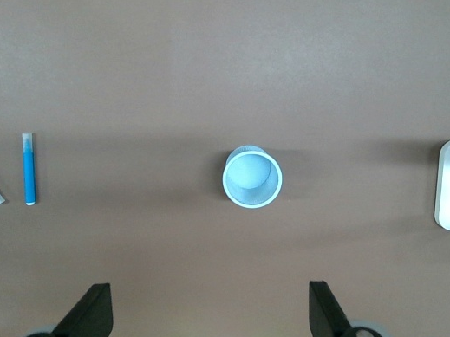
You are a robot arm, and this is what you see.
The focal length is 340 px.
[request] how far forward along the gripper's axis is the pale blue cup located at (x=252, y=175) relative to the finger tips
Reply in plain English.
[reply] To be level with the pale blue cup located at (x=252, y=175), the gripper must still advance 17.1 in.
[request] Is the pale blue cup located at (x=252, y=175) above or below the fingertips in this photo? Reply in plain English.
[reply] In the photo, the pale blue cup located at (x=252, y=175) is above the fingertips.
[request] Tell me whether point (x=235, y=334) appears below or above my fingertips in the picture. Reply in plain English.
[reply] In the picture, point (x=235, y=334) is below the fingertips.
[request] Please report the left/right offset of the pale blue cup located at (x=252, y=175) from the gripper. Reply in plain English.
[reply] The horizontal offset in the image from the tool tip to the pale blue cup located at (x=252, y=175) is 2.0 in right.
